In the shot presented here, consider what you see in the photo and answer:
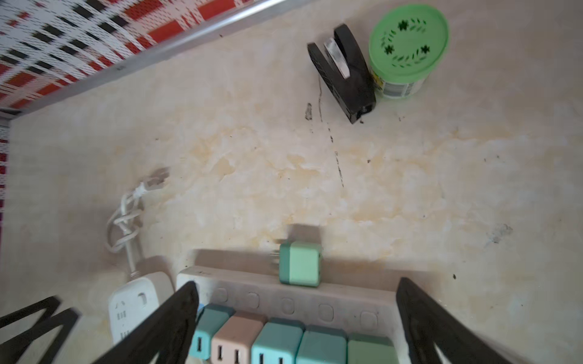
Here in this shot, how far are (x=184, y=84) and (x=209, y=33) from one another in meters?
0.09

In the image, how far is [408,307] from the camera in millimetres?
86

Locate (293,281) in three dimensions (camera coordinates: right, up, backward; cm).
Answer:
(-0.2, -10.8, -22.7)

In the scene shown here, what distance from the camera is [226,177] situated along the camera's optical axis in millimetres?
296

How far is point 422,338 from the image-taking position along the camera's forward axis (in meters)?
0.08

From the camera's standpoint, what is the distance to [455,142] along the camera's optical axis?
0.703 ft

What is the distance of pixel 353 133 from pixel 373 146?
0.03 m

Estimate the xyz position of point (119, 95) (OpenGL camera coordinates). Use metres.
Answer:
(-0.335, 0.147, -0.386)

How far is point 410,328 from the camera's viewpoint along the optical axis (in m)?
0.09

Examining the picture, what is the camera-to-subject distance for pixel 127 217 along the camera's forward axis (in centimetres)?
31.3

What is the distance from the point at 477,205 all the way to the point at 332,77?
0.20 metres

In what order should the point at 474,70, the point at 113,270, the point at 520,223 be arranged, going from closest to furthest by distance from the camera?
1. the point at 520,223
2. the point at 474,70
3. the point at 113,270

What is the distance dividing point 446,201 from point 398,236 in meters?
0.06

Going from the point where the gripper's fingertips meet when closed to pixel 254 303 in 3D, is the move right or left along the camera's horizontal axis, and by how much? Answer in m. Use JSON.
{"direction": "left", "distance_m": 0.045}

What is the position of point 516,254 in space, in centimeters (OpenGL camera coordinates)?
(20.8, -6.8, -19.1)

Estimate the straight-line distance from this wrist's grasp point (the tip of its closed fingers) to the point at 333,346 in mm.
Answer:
121

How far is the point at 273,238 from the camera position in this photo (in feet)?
0.88

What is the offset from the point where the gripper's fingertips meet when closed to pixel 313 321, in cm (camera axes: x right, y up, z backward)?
(2.0, -9.0, -11.7)

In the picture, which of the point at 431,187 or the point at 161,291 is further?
the point at 161,291

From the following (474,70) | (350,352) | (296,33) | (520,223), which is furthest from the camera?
(296,33)

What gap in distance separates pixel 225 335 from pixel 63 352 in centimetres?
42.1

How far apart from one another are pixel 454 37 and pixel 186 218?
1.335 ft

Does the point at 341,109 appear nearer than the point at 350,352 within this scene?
No

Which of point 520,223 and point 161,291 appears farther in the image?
point 161,291

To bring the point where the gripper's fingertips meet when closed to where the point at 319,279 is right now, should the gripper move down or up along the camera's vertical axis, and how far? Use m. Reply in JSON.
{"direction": "down", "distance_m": 0.056}

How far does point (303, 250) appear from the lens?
227mm

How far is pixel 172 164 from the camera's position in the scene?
1.082 feet
